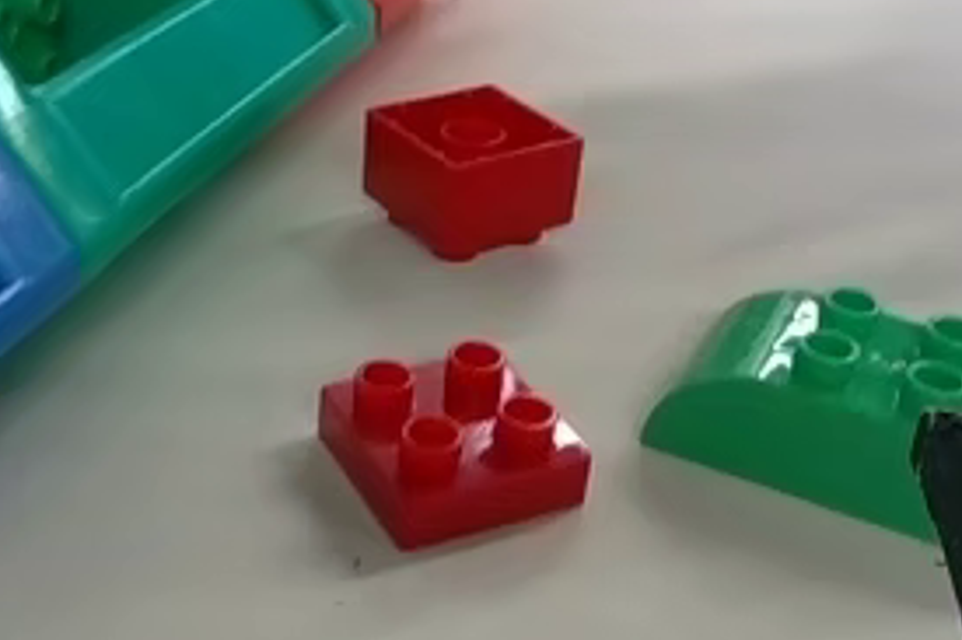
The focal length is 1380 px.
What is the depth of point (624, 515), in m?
0.24
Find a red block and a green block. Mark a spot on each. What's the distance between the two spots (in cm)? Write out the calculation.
Red block: at (449, 445), depth ~ 22.6 cm
Green block: at (806, 389), depth ~ 23.2 cm
Offset in the image plane ~ 6.1 cm
Depth offset = 23.2 - 22.6 = 0.6 cm
Total distance = sqrt(offset in the image plane**2 + depth offset**2) = sqrt(6.1**2 + 0.6**2) = 6.1 cm
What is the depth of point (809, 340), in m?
0.24
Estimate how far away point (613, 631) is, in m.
0.21
